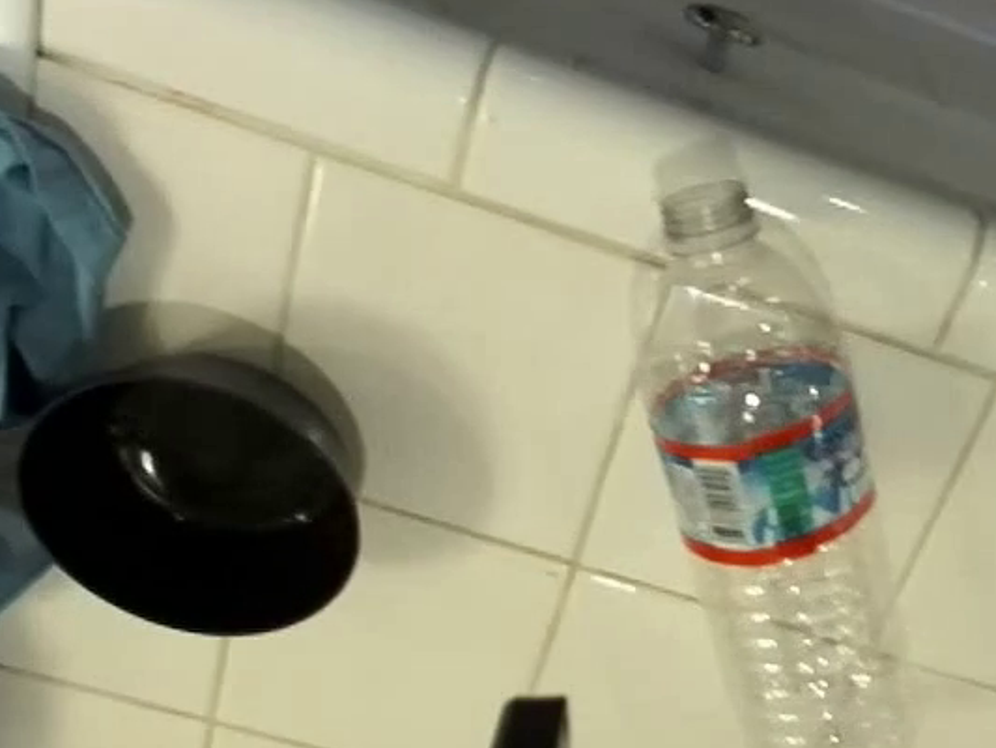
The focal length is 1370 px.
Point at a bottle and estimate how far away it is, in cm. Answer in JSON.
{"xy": [774, 470], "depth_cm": 39.5}
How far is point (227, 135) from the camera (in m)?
0.408
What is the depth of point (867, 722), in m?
0.477
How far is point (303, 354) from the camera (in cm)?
44.5
